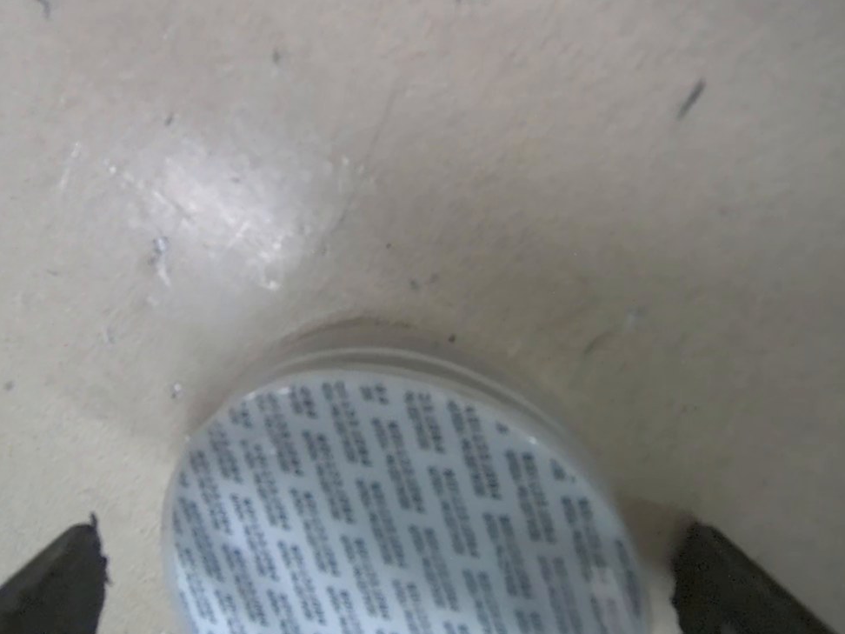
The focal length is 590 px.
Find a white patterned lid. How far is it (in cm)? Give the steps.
Location: (410, 588)
Edge pixels: (169, 566), (637, 566)
Size in pixels = 637 − 169 = 468 px
Real size ≈ 8.0 cm
Depth = focal length × real size / size in pixels = 590 × 8.0 / 468 = 10.1 cm
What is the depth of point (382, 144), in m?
0.089
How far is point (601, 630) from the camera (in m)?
0.092
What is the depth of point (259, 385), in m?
0.093
